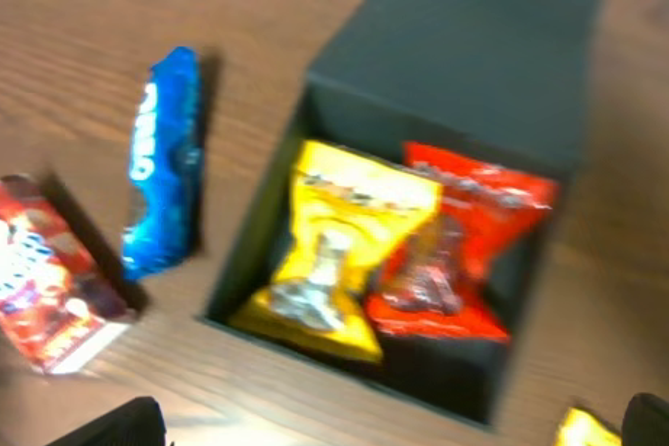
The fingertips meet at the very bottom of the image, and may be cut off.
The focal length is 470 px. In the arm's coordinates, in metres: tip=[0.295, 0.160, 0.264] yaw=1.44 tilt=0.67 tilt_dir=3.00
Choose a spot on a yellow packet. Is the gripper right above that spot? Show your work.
Yellow packet: pixel (363, 202)
Going straight down, the gripper lands at: (383, 393)
Offset right in the picture ~ -0.015 m
Offset up in the picture ~ 0.131 m
Picture right, in the arm's axes = (cos(yaw), sin(yaw)) = (cos(1.44), sin(1.44)) = (0.130, 0.991)
Picture up, in the arm's axes = (-sin(yaw), cos(yaw)) = (-0.991, 0.130)
Move = offset right * picture right + offset up * picture up = -0.015 * (0.130, 0.991) + 0.131 * (-0.991, 0.130) = (-0.132, 0.002) m
Target = tip + move = (0.295, 0.160) + (-0.132, 0.002) = (0.163, 0.162) m
Length of the move = sqrt((-0.132)**2 + 0.002**2) = 0.132 m
Lined up (within 0.02 m)? 0.132 >= 0.02, so no
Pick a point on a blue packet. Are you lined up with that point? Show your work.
Blue packet: pixel (166, 154)
Going straight down, the gripper lands at: (383, 393)
Offset right in the picture ~ -0.167 m
Offset up in the picture ~ 0.173 m
Picture right, in the arm's axes = (cos(yaw), sin(yaw)) = (cos(1.44), sin(1.44)) = (0.130, 0.991)
Picture up, in the arm's axes = (-sin(yaw), cos(yaw)) = (-0.991, 0.130)
Move = offset right * picture right + offset up * picture up = -0.167 * (0.130, 0.991) + 0.173 * (-0.991, 0.130) = (-0.193, -0.143) m
Target = tip + move = (0.295, 0.160) + (-0.193, -0.143) = (0.102, 0.017) m
Length of the move = sqrt((-0.193)**2 + (-0.143)**2) = 0.240 m
Lined up (within 0.02 m)? 0.240 >= 0.02, so no
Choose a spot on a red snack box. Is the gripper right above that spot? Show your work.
Red snack box: pixel (60, 311)
Going straight down, the gripper lands at: (383, 393)
Offset right in the picture ~ -0.229 m
Offset up in the picture ~ 0.053 m
Picture right, in the arm's axes = (cos(yaw), sin(yaw)) = (cos(1.44), sin(1.44)) = (0.130, 0.991)
Picture up, in the arm's axes = (-sin(yaw), cos(yaw)) = (-0.991, 0.130)
Move = offset right * picture right + offset up * picture up = -0.229 * (0.130, 0.991) + 0.053 * (-0.991, 0.130) = (-0.082, -0.220) m
Target = tip + move = (0.295, 0.160) + (-0.082, -0.220) = (0.213, -0.060) m
Length of the move = sqrt((-0.082)**2 + (-0.220)**2) = 0.235 m
Lined up (within 0.02 m)? 0.235 >= 0.02, so no
